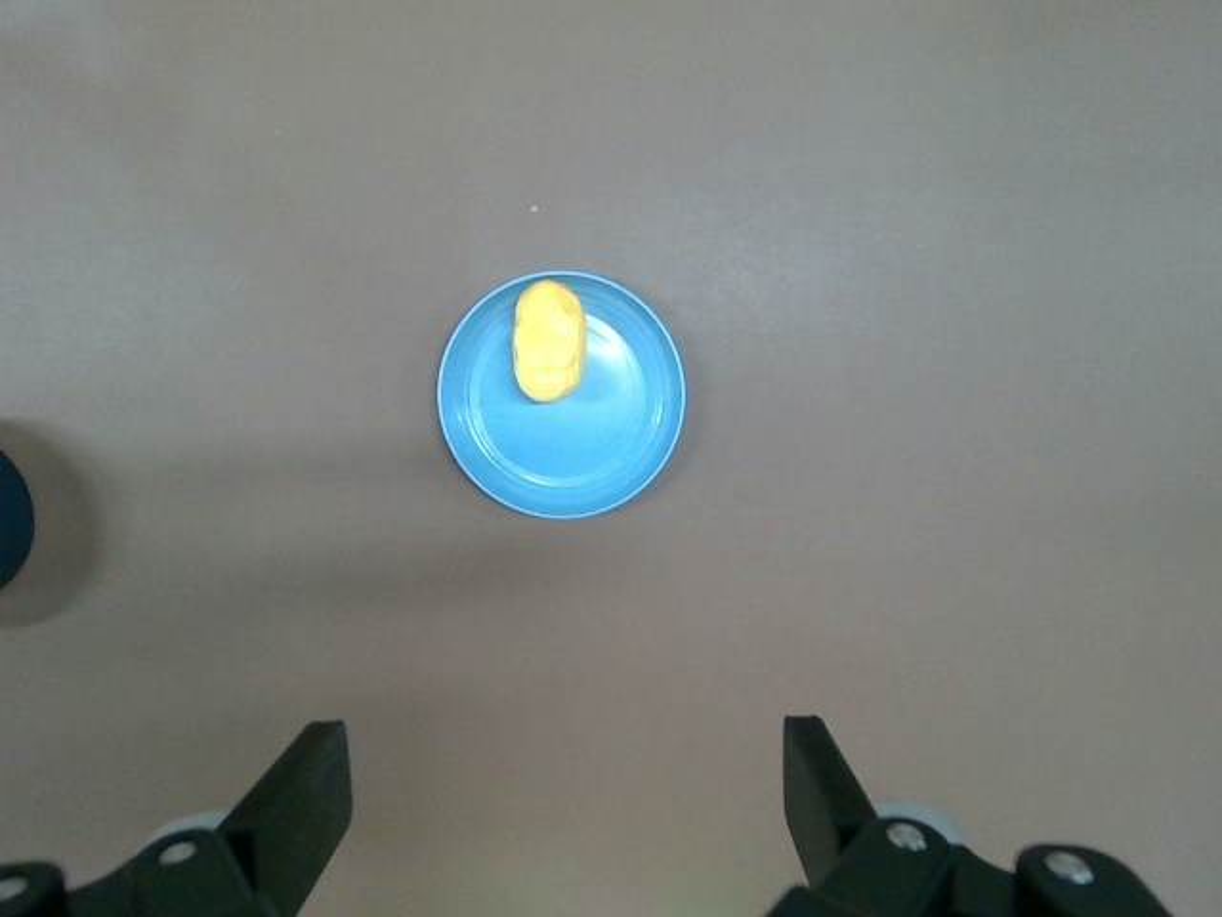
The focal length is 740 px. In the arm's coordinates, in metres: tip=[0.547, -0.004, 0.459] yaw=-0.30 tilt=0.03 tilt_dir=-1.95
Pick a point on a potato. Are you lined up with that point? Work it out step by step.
Potato: pixel (548, 342)
Where the gripper would land: (598, 455)
Error right in the picture ~ -0.035 m
Error up in the picture ~ 0.093 m
Picture right, in the arm's axes = (cos(yaw), sin(yaw)) = (cos(-0.30), sin(-0.30)) = (0.955, -0.296)
Picture up, in the arm's axes = (-sin(yaw), cos(yaw)) = (0.296, 0.955)
Move = error right * picture right + error up * picture up = -0.035 * (0.955, -0.296) + 0.093 * (0.296, 0.955) = (-0.006, 0.099) m
Target = tip + move = (0.547, -0.004) + (-0.006, 0.099) = (0.541, 0.095) m
Length of the move = sqrt((-0.006)**2 + 0.099**2) = 0.099 m
Lined up (within 0.02 m)? 0.099 >= 0.02, so no
